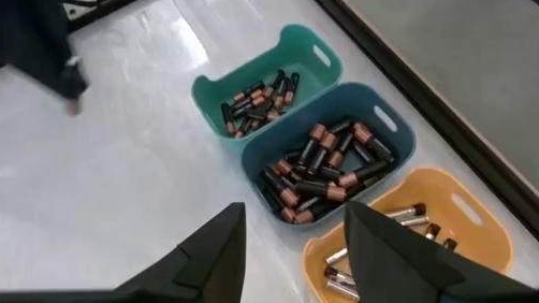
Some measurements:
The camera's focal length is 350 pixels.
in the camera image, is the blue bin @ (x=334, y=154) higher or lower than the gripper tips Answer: higher
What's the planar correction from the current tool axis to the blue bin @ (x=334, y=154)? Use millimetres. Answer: right: 64 mm, then down: 68 mm
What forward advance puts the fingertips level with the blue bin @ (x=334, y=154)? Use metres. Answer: ~0.253 m
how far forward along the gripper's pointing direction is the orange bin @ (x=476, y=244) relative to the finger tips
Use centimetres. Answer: ~16.0 cm
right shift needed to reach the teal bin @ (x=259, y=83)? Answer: no
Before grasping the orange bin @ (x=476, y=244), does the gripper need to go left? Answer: no
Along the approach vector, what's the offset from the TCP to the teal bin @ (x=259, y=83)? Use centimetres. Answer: ~34.1 cm
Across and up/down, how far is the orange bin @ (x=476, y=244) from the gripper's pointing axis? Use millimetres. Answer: right: 174 mm, then down: 118 mm
